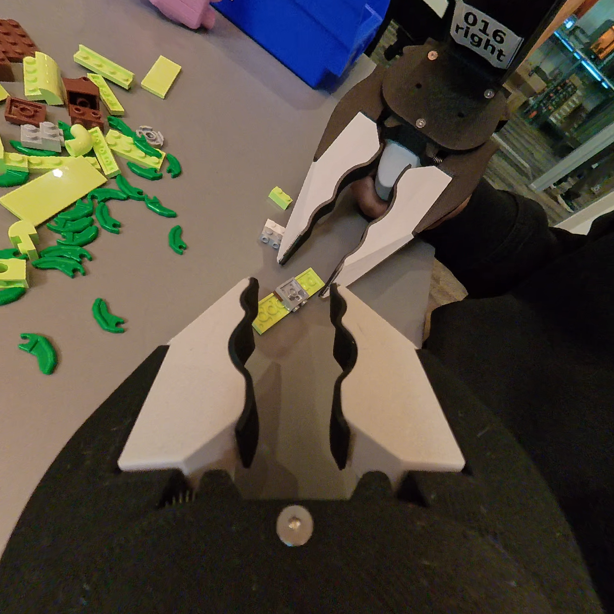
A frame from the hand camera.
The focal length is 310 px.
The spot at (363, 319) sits 10.7 cm from the camera.
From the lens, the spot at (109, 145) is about 18.2 cm away.
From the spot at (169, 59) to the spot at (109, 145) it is 12.8 cm.
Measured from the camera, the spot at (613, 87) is 406.7 cm away.
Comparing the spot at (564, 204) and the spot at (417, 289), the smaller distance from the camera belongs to the spot at (417, 289).
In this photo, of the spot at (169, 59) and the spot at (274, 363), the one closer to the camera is the spot at (274, 363).
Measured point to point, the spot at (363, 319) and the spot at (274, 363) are 8.0 cm apart.
